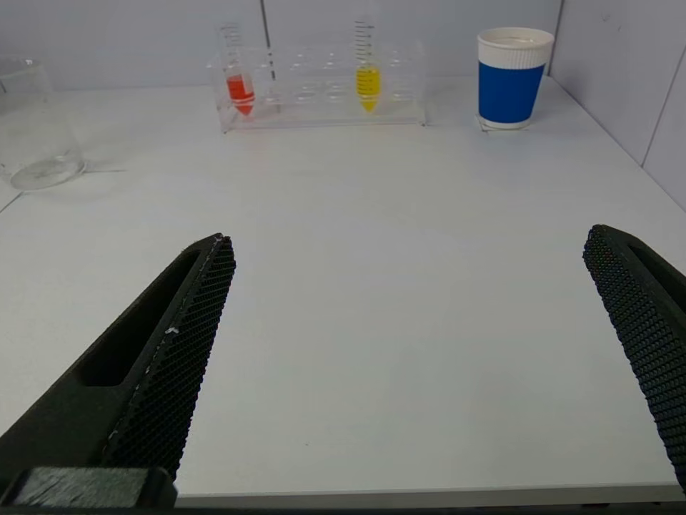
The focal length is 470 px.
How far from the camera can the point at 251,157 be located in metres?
0.485

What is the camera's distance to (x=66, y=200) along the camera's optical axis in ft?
1.440

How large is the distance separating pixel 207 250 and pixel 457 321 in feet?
0.653

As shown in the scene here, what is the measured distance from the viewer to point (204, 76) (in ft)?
2.252

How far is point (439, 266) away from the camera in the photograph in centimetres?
32.6

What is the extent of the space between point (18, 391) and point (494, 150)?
43.0 centimetres

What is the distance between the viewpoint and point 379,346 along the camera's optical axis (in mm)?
271

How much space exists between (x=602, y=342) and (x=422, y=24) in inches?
20.51

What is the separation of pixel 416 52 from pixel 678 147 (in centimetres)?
32.9

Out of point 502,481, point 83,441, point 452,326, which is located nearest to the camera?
point 83,441

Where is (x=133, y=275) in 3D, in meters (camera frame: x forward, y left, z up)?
(0.344, 0.149, -0.013)

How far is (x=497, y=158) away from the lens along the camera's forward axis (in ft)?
1.483

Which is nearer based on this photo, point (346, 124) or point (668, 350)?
point (668, 350)

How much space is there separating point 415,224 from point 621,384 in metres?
0.186

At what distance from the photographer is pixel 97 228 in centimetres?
39.7

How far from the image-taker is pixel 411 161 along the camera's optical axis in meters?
0.457

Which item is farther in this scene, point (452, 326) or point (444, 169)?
point (444, 169)

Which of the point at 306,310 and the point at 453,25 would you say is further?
the point at 453,25

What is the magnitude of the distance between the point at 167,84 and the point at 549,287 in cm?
62.1

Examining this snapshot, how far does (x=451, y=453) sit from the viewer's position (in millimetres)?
214

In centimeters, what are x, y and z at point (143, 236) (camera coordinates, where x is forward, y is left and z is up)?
(38.3, 15.9, 1.7)

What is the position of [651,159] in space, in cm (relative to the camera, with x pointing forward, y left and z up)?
(40.8, -28.3, 9.0)

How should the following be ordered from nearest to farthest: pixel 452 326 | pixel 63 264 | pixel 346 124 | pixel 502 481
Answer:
pixel 502 481 → pixel 452 326 → pixel 63 264 → pixel 346 124
